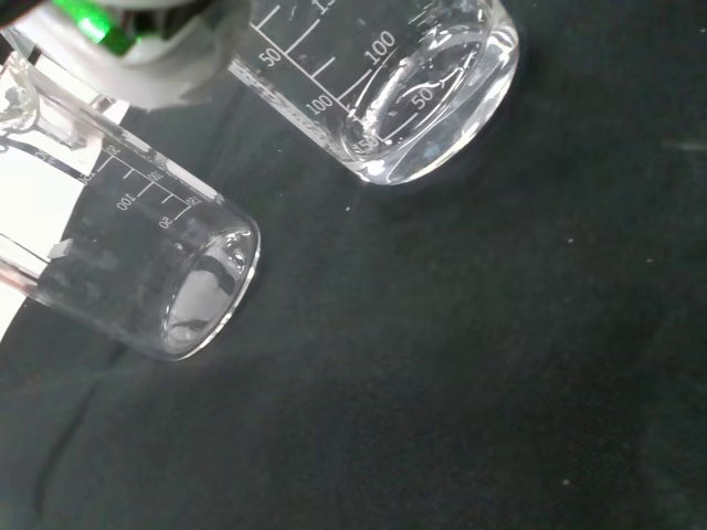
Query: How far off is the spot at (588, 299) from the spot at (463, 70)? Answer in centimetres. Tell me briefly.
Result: Looks like 7.8 centimetres.
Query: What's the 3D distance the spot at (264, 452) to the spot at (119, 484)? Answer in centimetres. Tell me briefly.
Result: Somewhere around 7.8 centimetres.
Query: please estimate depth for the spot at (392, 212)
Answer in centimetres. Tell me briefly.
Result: The spot at (392, 212) sits about 19.5 centimetres away.
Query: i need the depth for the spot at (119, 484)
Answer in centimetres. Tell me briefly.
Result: About 22.9 centimetres.
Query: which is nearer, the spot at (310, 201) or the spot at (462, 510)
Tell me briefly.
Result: The spot at (462, 510) is closest.
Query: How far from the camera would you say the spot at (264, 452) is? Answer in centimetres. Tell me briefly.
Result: Looks like 17.9 centimetres.
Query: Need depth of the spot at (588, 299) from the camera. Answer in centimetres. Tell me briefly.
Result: It's about 13.0 centimetres away.
